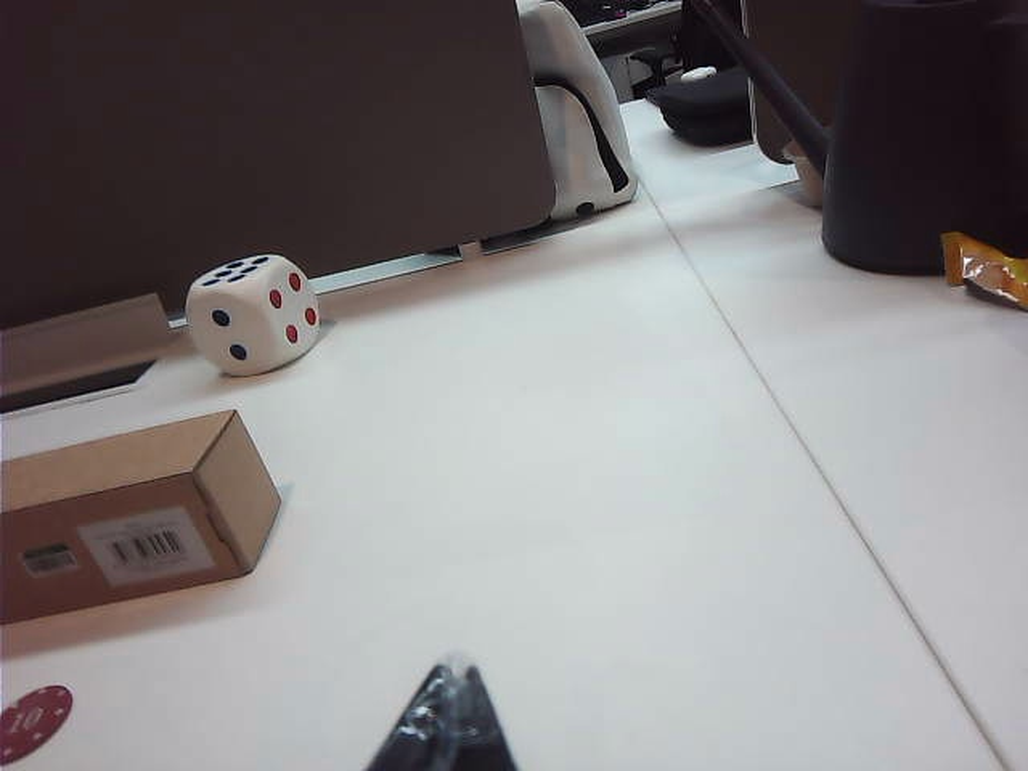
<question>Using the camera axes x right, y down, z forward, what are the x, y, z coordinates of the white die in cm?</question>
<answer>(-22.2, -6.1, 59.9)</answer>
